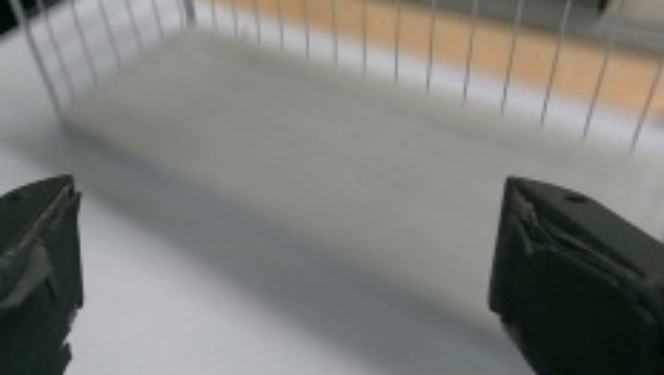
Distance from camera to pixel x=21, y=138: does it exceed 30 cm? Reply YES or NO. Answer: YES
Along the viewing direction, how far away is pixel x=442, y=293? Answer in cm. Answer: Depth: 31.8 cm.
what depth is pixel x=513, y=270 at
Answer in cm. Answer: I'd estimate 9.8 cm.
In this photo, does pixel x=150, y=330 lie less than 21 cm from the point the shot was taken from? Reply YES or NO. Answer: NO
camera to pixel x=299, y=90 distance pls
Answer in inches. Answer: Roughly 17.7 in from the viewpoint.
